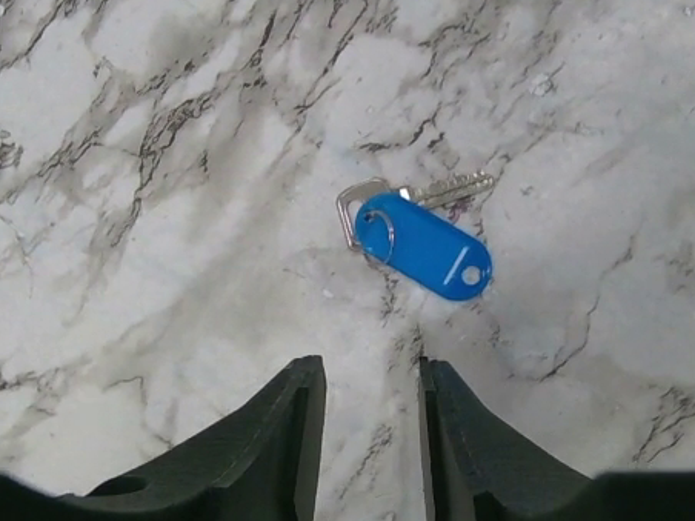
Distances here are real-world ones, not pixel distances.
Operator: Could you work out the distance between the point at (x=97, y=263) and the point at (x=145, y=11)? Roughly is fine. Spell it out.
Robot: ten centimetres
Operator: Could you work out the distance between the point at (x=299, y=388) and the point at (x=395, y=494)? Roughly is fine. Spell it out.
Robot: ten centimetres
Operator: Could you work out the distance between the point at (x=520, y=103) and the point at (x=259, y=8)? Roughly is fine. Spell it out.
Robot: ten centimetres
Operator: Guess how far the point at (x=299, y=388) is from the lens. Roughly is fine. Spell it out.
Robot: twelve centimetres
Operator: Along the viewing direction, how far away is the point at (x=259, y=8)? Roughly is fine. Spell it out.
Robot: twenty-two centimetres
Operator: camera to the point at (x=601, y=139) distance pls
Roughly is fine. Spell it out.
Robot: nineteen centimetres
